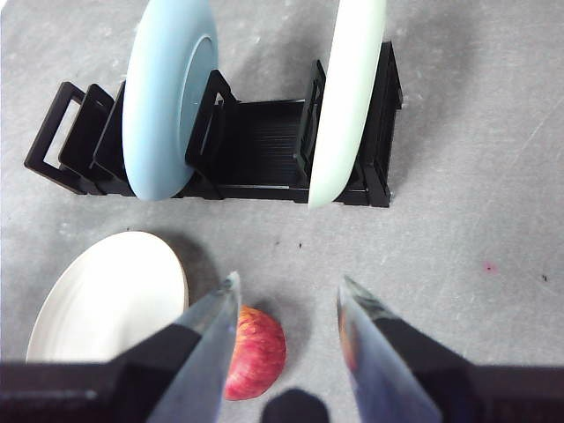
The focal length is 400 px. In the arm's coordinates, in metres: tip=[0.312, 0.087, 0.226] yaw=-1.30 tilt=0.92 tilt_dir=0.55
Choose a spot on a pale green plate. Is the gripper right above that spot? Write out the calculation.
Pale green plate: at (345, 97)
Going straight down, the gripper lands at: (378, 369)
Error right in the image ≈ 0.017 m (measured parallel to the ground, though from here the point appears left of the landing spot)
Error up in the image ≈ 0.123 m
Image right, in the arm's axes = (cos(yaw), sin(yaw)) = (cos(-1.30), sin(-1.30)) = (0.267, -0.964)
Image up, in the arm's axes = (-sin(yaw), cos(yaw)) = (0.964, 0.267)
Move = error right * image right + error up * image up = 0.017 * (0.267, -0.964) + 0.123 * (0.964, 0.267) = (0.123, 0.016) m
Goal = tip + move = (0.312, 0.087) + (0.123, 0.016) = (0.435, 0.103) m
Distance to move = sqrt(0.123^2 + 0.016^2) = 0.124 m
Lined up (within 0.02 m)? 0.124 >= 0.02, so no
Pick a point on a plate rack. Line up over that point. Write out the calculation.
Plate rack: at (256, 145)
Going straight down, the gripper lands at: (378, 369)
Error right in the image ≈ -0.110 m
Error up in the image ≈ 0.233 m
Image right, in the arm's axes = (cos(yaw), sin(yaw)) = (cos(-1.30), sin(-1.30)) = (0.267, -0.964)
Image up, in the arm's axes = (-sin(yaw), cos(yaw)) = (0.964, 0.267)
Move = error right * image right + error up * image up = -0.110 * (0.267, -0.964) + 0.233 * (0.964, 0.267) = (0.195, 0.168) m
Goal = tip + move = (0.312, 0.087) + (0.195, 0.168) = (0.507, 0.255) m
Distance to move = sqrt(0.195^2 + 0.168^2) = 0.257 m
Lined up before moving (within 0.02 m)? 0.257 >= 0.02, so no
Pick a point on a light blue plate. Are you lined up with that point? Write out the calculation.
Light blue plate: at (167, 97)
Going straight down, the gripper lands at: (378, 369)
Error right in the image ≈ -0.116 m
Error up in the image ≈ 0.172 m
Image right, in the arm's axes = (cos(yaw), sin(yaw)) = (cos(-1.30), sin(-1.30)) = (0.267, -0.964)
Image up, in the arm's axes = (-sin(yaw), cos(yaw)) = (0.964, 0.267)
Move = error right * image right + error up * image up = -0.116 * (0.267, -0.964) + 0.172 * (0.964, 0.267) = (0.135, 0.158) m
Goal = tip + move = (0.312, 0.087) + (0.135, 0.158) = (0.447, 0.245) m
Distance to move = sqrt(0.135^2 + 0.158^2) = 0.208 m
Lined up (within 0.02 m)? 0.208 >= 0.02, so no
